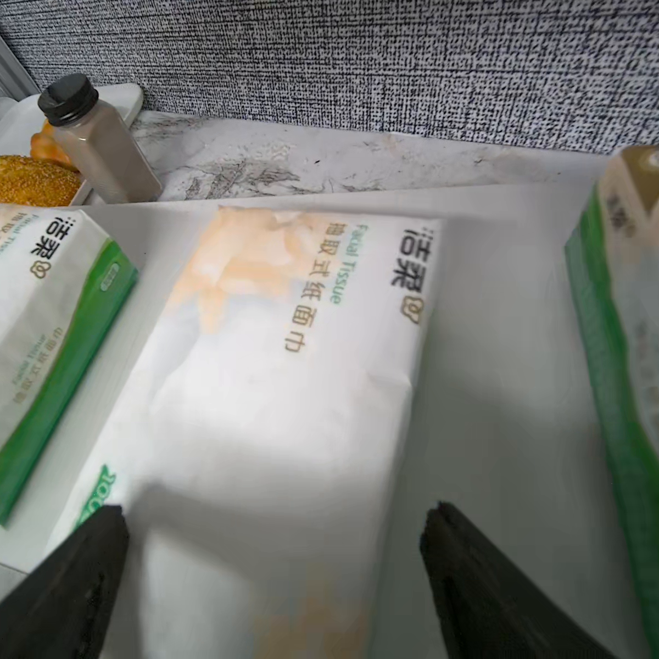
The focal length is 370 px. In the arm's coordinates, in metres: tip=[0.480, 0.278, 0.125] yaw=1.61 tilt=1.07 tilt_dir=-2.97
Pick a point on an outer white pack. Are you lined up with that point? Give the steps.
Outer white pack: at (246, 451)
Where the gripper would land if lowered straight down: (277, 530)
Offset right in the image ≈ -0.005 m
Offset up in the image ≈ 0.016 m
Image right, in the arm's axes = (cos(yaw), sin(yaw)) = (cos(1.61), sin(1.61)) = (-0.039, 0.999)
Image up, in the arm's axes = (-sin(yaw), cos(yaw)) = (-0.999, -0.039)
Move = offset right × image right + offset up × image up = -0.005 × (-0.039, 0.999) + 0.016 × (-0.999, -0.039) = (-0.016, -0.006) m
Target = tip + move = (0.480, 0.278) + (-0.016, -0.006) = (0.464, 0.272) m
Length of the move = √((-0.016)² + (-0.006)²) = 0.017 m
Lined up (within 0.02 m)? 0.017 < 0.02, so yes
